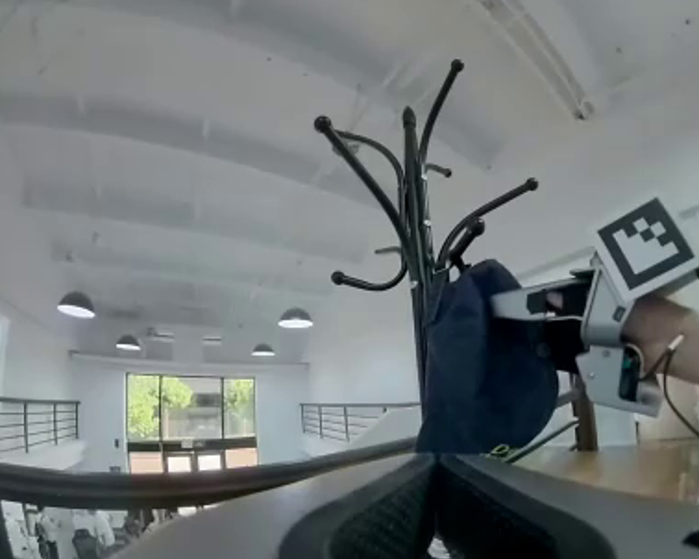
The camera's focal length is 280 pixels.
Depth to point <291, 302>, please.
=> ~227.7 inches.
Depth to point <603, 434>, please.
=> ~86.3 inches.
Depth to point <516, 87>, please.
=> ~77.7 inches.
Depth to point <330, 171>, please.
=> ~123.8 inches.
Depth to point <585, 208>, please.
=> ~73.0 inches.
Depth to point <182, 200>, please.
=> ~139.5 inches.
